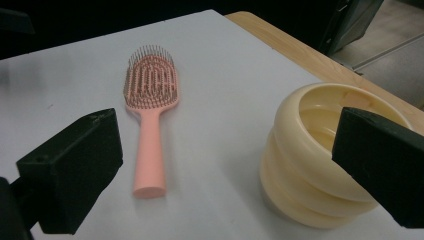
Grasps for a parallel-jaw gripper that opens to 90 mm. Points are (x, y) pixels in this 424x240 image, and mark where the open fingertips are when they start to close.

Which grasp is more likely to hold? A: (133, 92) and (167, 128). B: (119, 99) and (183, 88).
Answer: B

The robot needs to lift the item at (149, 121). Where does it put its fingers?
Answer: [[117, 105], [181, 112]]

